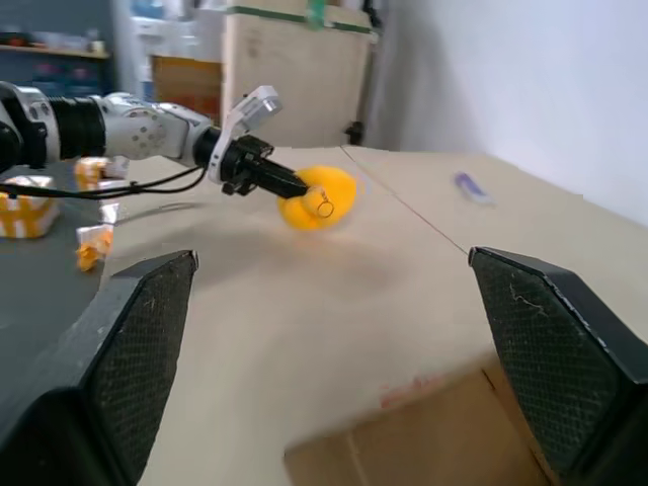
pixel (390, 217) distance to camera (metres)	0.555
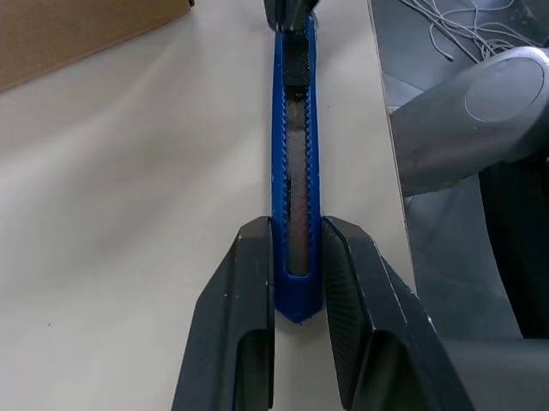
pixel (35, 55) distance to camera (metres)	0.116
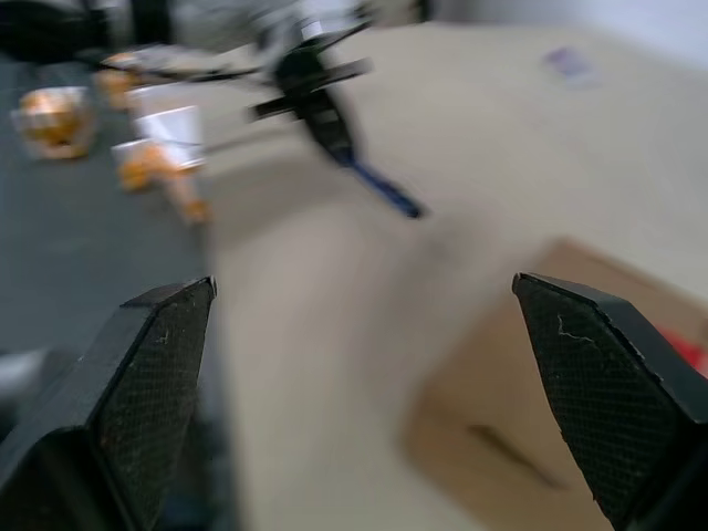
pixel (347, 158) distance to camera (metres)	0.359
